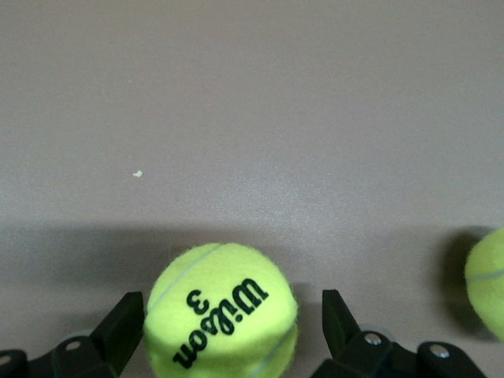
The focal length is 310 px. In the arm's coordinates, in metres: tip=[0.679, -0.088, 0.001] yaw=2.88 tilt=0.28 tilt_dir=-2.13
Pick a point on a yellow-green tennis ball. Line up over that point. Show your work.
Yellow-green tennis ball: pixel (223, 306)
Where the gripper would land: (233, 301)
Error right in the image ≈ -0.005 m
Error up in the image ≈ 0.005 m
Image right, in the arm's axes = (cos(yaw), sin(yaw)) = (cos(2.88), sin(2.88)) = (-0.966, 0.259)
Image up, in the arm's axes = (-sin(yaw), cos(yaw)) = (-0.259, -0.966)
Move = error right * image right + error up * image up = -0.005 * (-0.966, 0.259) + 0.005 * (-0.259, -0.966) = (0.004, -0.006) m
Target = tip + move = (0.679, -0.088) + (0.004, -0.006) = (0.683, -0.094) m
Length of the move = sqrt(0.004^2 + (-0.006)^2) = 0.007 m
Lined up already (within 0.02 m)? 0.007 < 0.02, so yes
